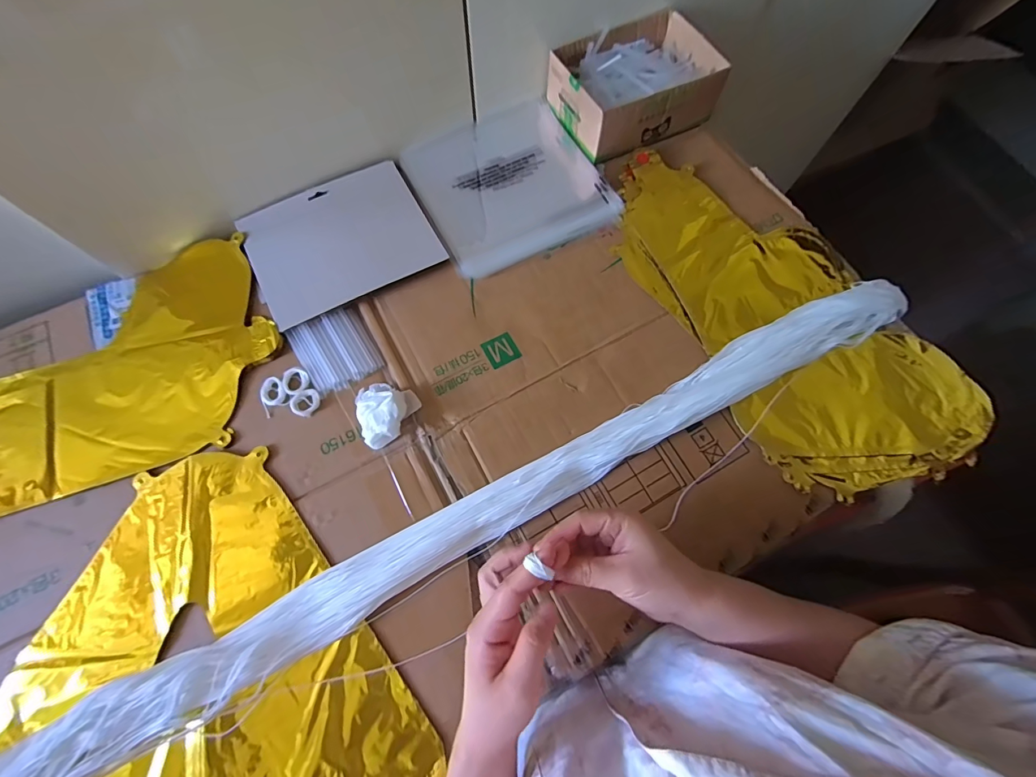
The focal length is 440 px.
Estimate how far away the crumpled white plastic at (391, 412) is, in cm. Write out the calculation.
Opposite edges: (378, 383), (378, 450)
True size ≈ 6.5 cm
Apparent size = 450 − 383 = 67 px
Distance from the camera = focal length × true size ÷ apparent size = 440 × 6.5 ÷ 67 = 42.7 cm
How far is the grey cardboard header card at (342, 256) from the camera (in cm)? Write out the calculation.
Opposite edges: (256, 282), (422, 209)
True size ≈ 20.4 cm
Apparent size = √((422 − 256)² + (282 − 209)²) = 181 px
Distance from the camera = focal length × true size ÷ apparent size = 440 × 20.4 ÷ 181 = 49.6 cm
